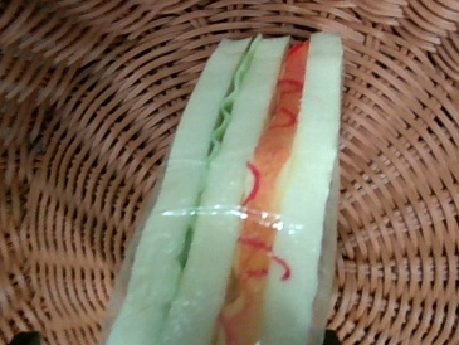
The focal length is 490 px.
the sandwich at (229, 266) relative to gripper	1 cm right, then 3 cm up, then 3 cm back.
